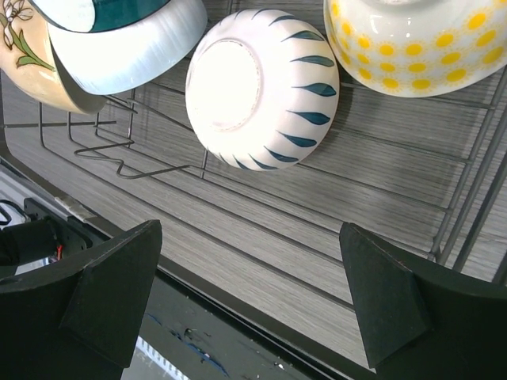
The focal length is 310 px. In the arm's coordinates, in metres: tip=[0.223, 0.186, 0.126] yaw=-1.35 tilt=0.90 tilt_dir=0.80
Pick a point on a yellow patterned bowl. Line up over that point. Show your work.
Yellow patterned bowl: pixel (405, 47)
Spot straight below the gripper: (332, 194)
Gap right in the image ≈ 0.056 m
Gap up in the image ≈ 0.084 m
Image right, in the arm's axes = (cos(yaw), sin(yaw)) = (cos(-1.35), sin(-1.35)) = (0.219, -0.976)
Image up, in the arm's axes = (-sin(yaw), cos(yaw)) = (0.976, 0.219)
Move = gap right × image right + gap up × image up = 0.056 × (0.219, -0.976) + 0.084 × (0.976, 0.219) = (0.094, -0.036) m
Goal = tip + move = (0.223, 0.186) + (0.094, -0.036) = (0.317, 0.150) m
Length of the move = √(0.094² + (-0.036)²) = 0.101 m
Lined up to begin with (within 0.02 m)? 0.101 ≥ 0.02, so no
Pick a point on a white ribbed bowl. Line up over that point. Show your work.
White ribbed bowl: pixel (263, 79)
Spot straight below the gripper: (332, 194)
Gap right in the image ≈ -0.016 m
Gap up in the image ≈ 0.075 m
Image right, in the arm's axes = (cos(yaw), sin(yaw)) = (cos(-1.35), sin(-1.35)) = (0.219, -0.976)
Image up, in the arm's axes = (-sin(yaw), cos(yaw)) = (0.976, 0.219)
Move = gap right × image right + gap up × image up = -0.016 × (0.219, -0.976) + 0.075 × (0.976, 0.219) = (0.070, 0.032) m
Goal = tip + move = (0.223, 0.186) + (0.070, 0.032) = (0.293, 0.218) m
Length of the move = √(0.070² + 0.032²) = 0.077 m
Lined up to begin with (within 0.02 m)? 0.077 ≥ 0.02, so no
